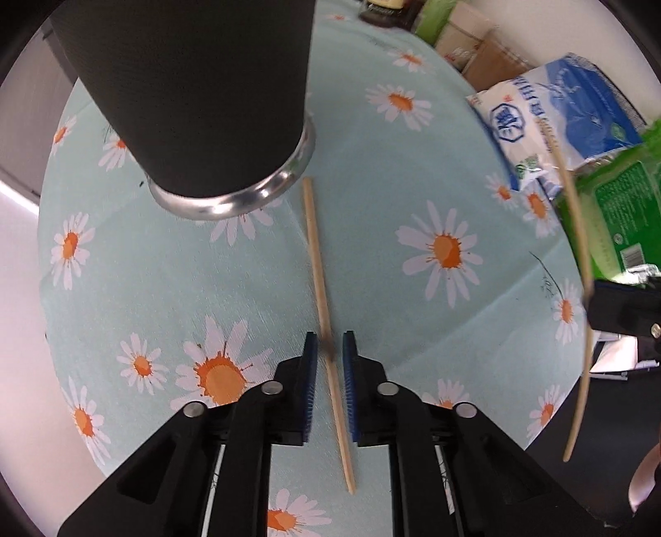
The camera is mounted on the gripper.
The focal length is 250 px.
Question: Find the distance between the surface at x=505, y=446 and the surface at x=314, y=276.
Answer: About 11.6 centimetres.

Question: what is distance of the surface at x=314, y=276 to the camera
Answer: About 13.6 centimetres.

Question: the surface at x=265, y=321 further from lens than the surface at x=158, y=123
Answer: Yes.

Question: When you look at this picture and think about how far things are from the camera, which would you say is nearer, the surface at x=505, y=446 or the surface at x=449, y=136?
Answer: The surface at x=505, y=446.

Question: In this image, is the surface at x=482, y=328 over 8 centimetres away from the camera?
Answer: Yes.

